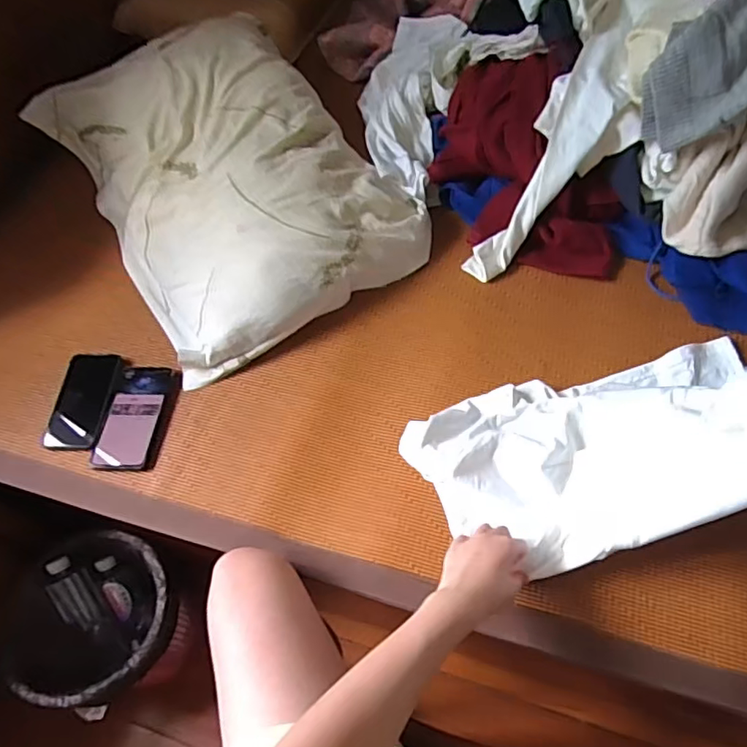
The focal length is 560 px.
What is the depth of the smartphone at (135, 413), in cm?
77.6
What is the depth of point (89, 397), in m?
0.788
